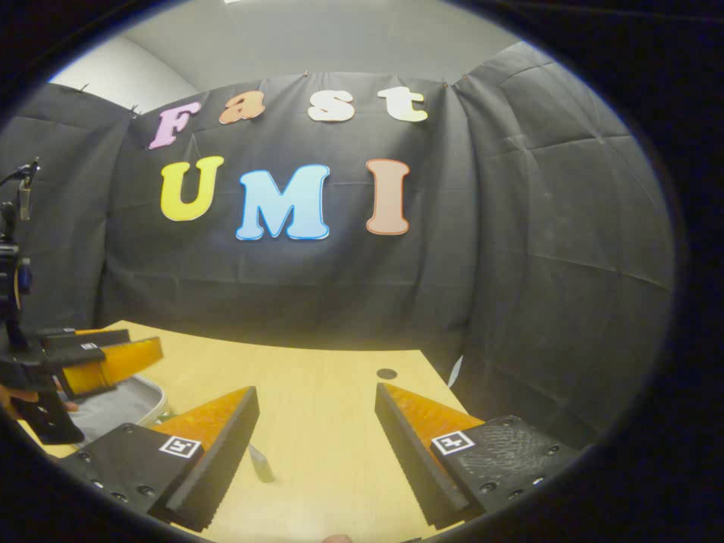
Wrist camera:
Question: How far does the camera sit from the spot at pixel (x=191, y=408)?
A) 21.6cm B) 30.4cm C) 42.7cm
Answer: B

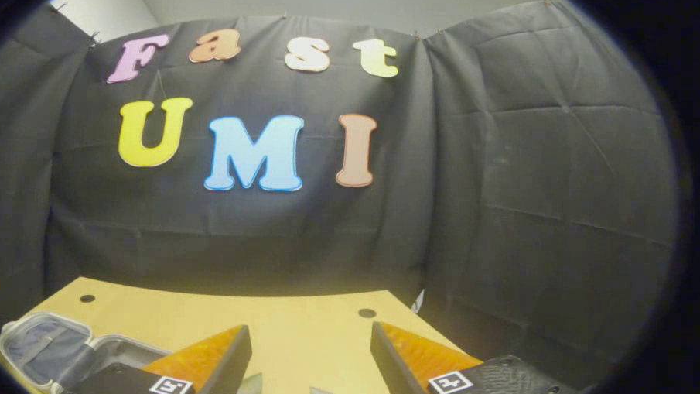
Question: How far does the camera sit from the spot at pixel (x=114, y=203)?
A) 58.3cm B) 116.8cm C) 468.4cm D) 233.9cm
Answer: A

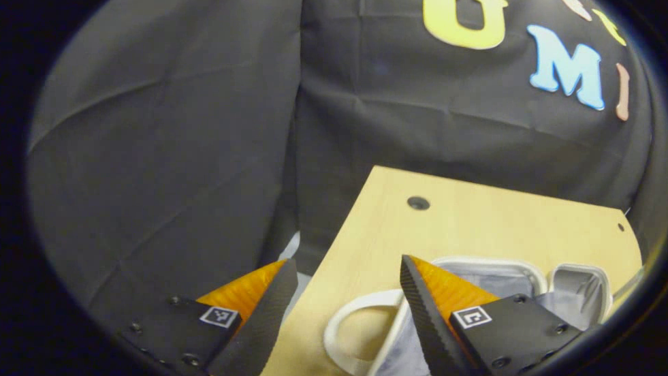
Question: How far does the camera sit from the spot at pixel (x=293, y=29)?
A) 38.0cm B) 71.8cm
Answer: B

